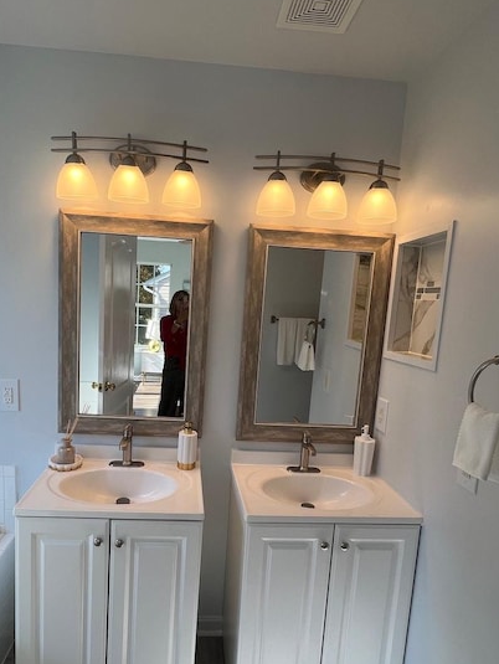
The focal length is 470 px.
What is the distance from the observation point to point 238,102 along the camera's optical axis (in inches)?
74.5

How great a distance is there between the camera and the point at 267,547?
1543 millimetres

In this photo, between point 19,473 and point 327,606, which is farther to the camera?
point 19,473

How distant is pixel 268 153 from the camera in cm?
192

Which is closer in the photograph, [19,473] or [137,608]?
[137,608]

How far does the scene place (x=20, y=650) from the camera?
143cm

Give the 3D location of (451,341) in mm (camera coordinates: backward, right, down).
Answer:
(-1535, 627, 38)

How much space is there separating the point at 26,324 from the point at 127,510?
87cm

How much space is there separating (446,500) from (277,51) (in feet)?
5.37

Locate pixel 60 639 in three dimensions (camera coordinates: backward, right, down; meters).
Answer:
(-1.45, -0.63, 1.03)

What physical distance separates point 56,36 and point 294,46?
0.85 m

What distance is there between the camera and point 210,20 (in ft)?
5.26

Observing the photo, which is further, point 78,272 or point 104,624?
point 78,272

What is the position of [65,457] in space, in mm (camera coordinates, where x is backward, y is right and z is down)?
(-1748, -720, 491)

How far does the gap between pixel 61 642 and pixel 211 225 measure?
159cm

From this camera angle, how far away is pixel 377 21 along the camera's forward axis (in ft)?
5.23

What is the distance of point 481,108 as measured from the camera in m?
1.49

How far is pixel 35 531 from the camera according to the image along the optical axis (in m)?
1.41

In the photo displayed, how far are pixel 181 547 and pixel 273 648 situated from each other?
51 centimetres

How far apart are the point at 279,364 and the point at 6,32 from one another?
1576 mm

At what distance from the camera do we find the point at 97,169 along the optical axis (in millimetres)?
1839
